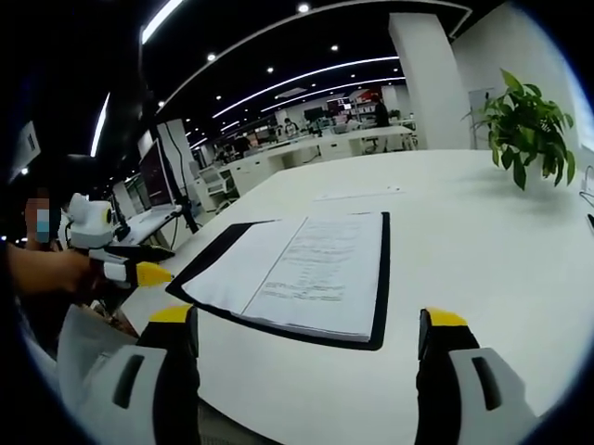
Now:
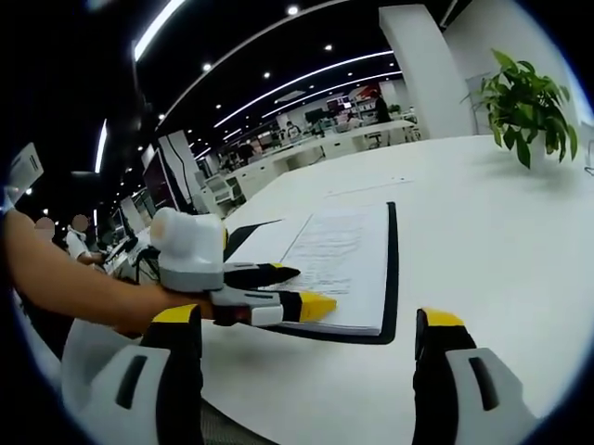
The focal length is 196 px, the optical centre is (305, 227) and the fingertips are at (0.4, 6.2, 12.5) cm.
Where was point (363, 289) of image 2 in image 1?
[355, 297]
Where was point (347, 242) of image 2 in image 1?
[341, 249]
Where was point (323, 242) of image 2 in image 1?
[317, 247]
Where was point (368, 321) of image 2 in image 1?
[359, 328]
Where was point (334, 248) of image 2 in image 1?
[328, 255]
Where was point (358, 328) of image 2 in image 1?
[349, 334]
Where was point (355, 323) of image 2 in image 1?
[346, 329]
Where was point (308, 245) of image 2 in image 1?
[302, 249]
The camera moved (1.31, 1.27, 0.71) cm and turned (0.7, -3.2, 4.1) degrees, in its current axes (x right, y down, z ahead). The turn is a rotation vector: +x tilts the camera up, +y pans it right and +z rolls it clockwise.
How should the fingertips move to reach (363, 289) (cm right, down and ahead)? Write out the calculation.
In image 1: (355, 297)
Lens distortion: small
Without the rotation = (355, 297) rotated by (-0.7, 3.2, -4.1) degrees = (372, 297)
Shift in x = 372 - 363 = 9 px, too small to triangulate
Depth by eye ≈ 22.4 cm
Right of the camera ≈ 7.1 cm
Down from the camera ≈ 7.6 cm
From the fingertips = (right, down, depth) - fingertips = (7.1, 7.6, 22.4) - (0.4, 6.2, 12.5) = (6.7, 1.4, 9.9) cm
Between the fingers? no
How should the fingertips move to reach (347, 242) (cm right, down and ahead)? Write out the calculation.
In image 1: (341, 249)
Lens distortion: small
Without the rotation = (341, 249) rotated by (-0.7, 3.2, -4.1) degrees = (354, 249)
Shift in x = 354 - 347 = 7 px, too small to triangulate
Depth by eye ≈ 32.5 cm
Right of the camera ≈ 7.2 cm
Down from the camera ≈ 2.6 cm
From the fingertips = (right, down, depth) - fingertips = (7.2, 2.6, 32.5) - (0.4, 6.2, 12.5) = (6.8, -3.6, 20.0) cm
Between the fingers? no
